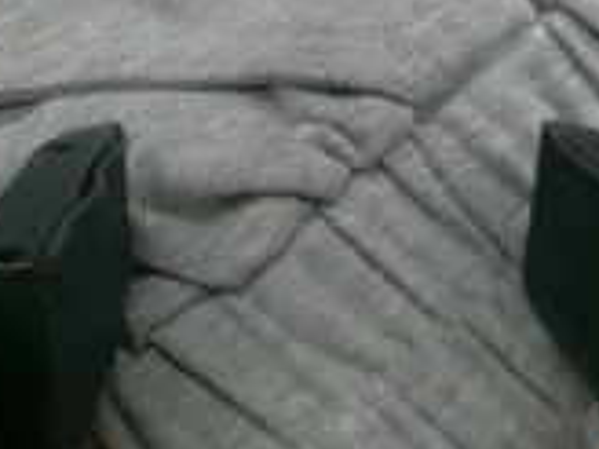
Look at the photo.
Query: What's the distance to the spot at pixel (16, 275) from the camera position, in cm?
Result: 6.7 centimetres.
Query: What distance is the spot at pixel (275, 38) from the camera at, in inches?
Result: 4.4 inches.
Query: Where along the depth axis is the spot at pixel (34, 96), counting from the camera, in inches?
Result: 4.3 inches.
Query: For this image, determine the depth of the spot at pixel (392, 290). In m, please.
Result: 0.096 metres.
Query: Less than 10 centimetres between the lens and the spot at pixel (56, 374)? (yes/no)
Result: Yes.
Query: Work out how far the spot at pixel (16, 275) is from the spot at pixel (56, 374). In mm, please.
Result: 10 millimetres.
